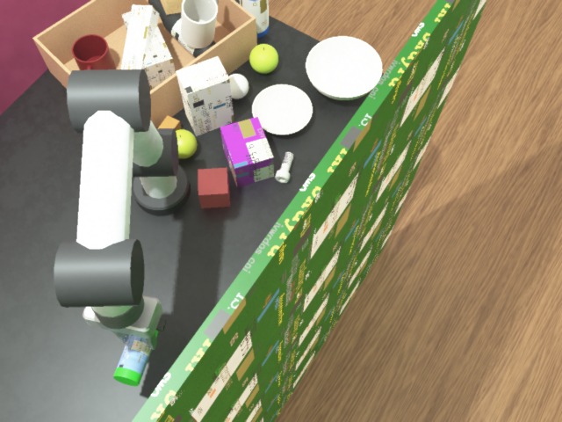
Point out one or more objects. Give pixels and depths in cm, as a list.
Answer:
- bolt [284,169]: 134.2 cm
- box [206,95]: 129.4 cm

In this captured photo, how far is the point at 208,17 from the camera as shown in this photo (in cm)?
142.5

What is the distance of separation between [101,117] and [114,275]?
22.8 centimetres

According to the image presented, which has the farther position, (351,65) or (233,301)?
(351,65)

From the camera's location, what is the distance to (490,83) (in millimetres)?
2544

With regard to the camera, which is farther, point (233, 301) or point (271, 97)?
point (271, 97)

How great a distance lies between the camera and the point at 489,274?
85.89 inches

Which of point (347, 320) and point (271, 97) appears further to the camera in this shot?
point (347, 320)

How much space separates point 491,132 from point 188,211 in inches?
61.03

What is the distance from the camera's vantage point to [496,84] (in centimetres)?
254.0

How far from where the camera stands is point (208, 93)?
129.1cm

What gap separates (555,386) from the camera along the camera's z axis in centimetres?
201.6

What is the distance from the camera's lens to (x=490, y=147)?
2.410 meters

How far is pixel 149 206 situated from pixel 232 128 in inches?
9.38

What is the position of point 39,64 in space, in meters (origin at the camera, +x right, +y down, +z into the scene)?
(-0.683, -0.413, 1.743)

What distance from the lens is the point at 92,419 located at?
3.736 ft

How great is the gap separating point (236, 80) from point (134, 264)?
2.219 ft

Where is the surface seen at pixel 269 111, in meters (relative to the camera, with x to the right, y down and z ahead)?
(-0.028, -0.231, 1.432)
